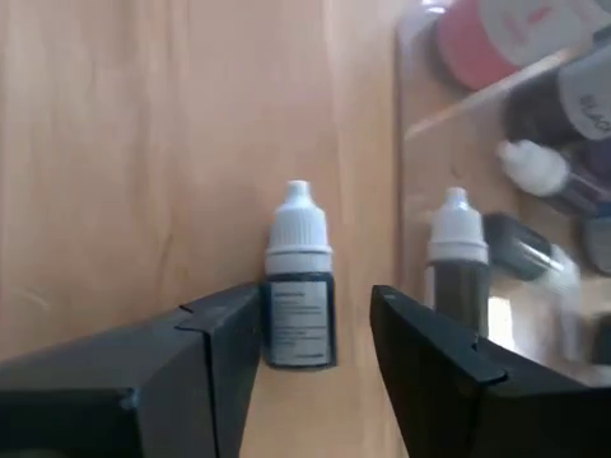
Q1. Ranking the objects by how close they appear to the image's bottom edge, closest first, does the small dark bottle at [457, 272] rank above the larger dark bottle at [610, 94]?
A1. yes

Q2. If someone said the white cap at [298, 252] is to the right of the larger dark bottle at [610, 94] in this photo, would they be right?
A2. no

Q3. If an object at the centre and the larger dark bottle at [610, 94] were listed from right to left, would the larger dark bottle at [610, 94] be listed after or before the centre object?
A3. before

Q4. Going straight to the small dark bottle at [457, 272] from the white cap at [298, 252], does the wrist move toward the image's right or left side?
A4. right

Q5. If the picture were mirrored top-to-bottom, would the larger dark bottle at [610, 94] then sit nearer the top edge than the small dark bottle at [457, 272]?
A5. no

Q6. Would the small dark bottle at [457, 272] have to move leftward in the picture to reach its centre?
A6. yes

